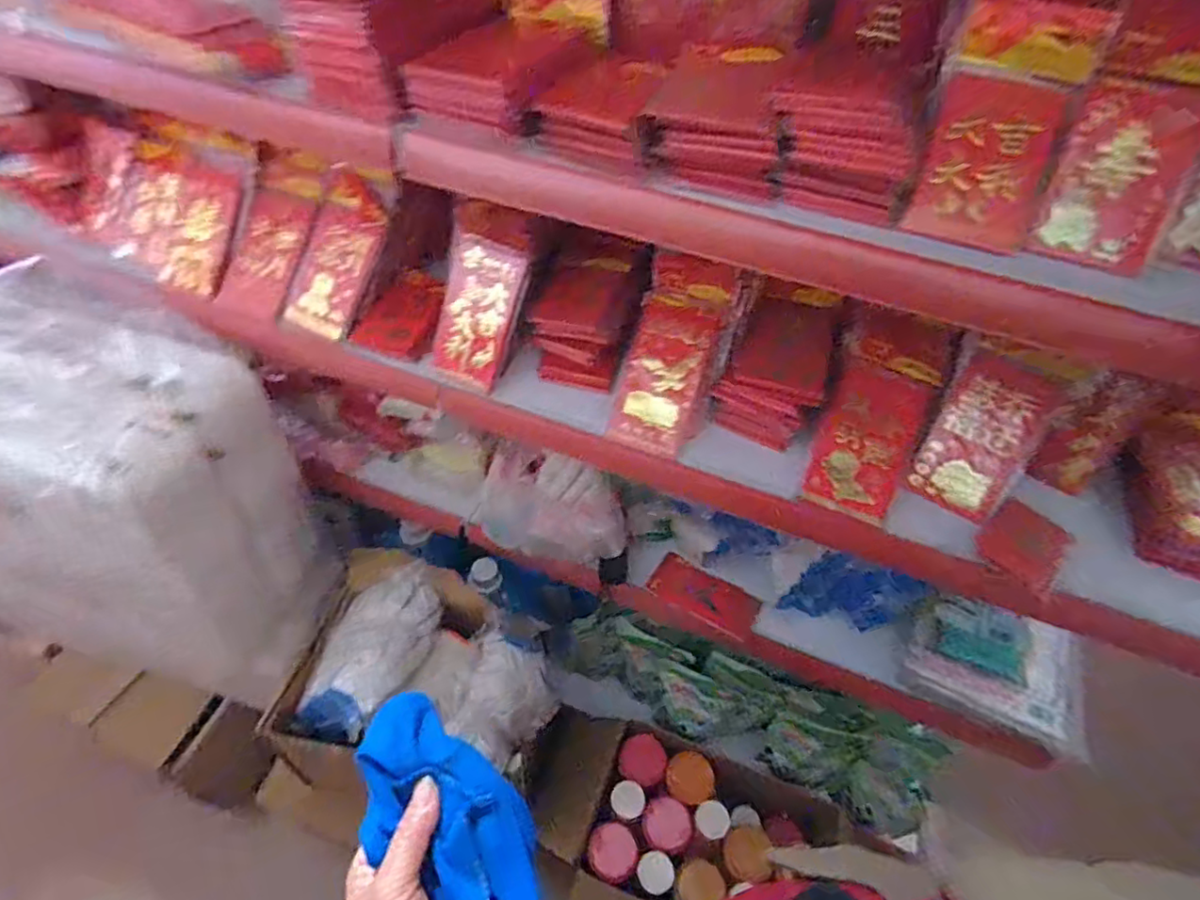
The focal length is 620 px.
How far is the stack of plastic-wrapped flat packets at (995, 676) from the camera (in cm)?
83.6
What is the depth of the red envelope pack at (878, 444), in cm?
67.8
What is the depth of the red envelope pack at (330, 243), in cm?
78.2
